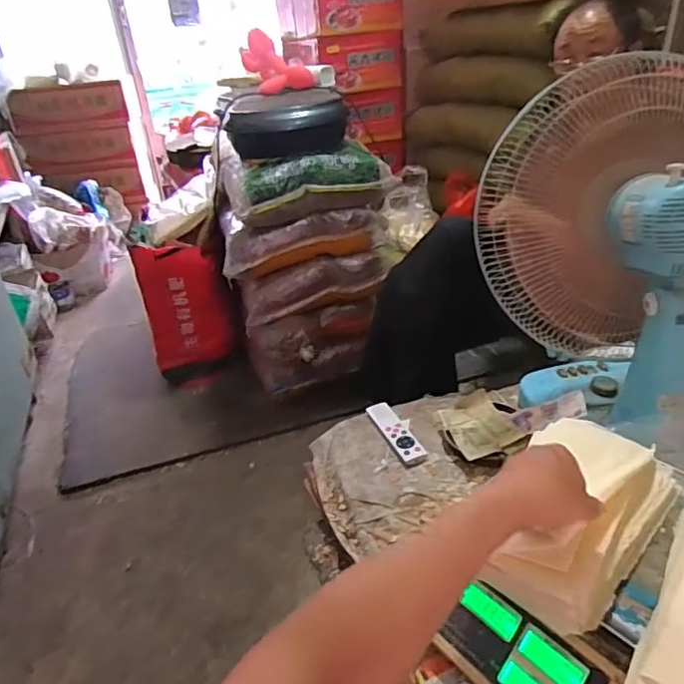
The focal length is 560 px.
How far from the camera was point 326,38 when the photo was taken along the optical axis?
6.616 feet

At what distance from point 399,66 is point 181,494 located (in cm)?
172.8

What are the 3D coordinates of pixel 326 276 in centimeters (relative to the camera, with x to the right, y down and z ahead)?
(-4.4, -18.7, 160.9)

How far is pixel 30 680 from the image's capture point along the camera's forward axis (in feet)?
3.46

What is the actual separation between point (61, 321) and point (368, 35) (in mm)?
1772

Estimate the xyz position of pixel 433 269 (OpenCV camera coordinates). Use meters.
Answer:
(0.197, -0.156, 1.218)

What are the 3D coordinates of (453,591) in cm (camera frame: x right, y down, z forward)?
(7.7, 17.3, 38.9)

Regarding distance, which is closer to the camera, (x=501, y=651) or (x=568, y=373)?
(x=501, y=651)

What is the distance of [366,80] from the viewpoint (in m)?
2.15

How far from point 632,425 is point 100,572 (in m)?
1.16

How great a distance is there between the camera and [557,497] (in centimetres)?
45.2

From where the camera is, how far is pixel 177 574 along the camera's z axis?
4.219 feet

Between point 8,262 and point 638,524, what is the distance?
237.7 cm

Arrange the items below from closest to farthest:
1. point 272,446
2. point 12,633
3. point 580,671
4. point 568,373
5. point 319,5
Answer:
point 580,671 → point 568,373 → point 12,633 → point 272,446 → point 319,5

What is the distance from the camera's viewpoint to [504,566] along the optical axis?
48.9cm

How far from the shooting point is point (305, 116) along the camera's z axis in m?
1.56

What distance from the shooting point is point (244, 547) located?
131.2 centimetres

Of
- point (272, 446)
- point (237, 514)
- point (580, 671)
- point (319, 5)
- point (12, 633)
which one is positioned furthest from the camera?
point (319, 5)

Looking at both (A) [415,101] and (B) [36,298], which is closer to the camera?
(B) [36,298]

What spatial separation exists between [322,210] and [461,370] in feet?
2.64

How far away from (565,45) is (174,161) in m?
1.39

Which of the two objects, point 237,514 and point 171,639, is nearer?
point 171,639

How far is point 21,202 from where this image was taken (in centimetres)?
238.6
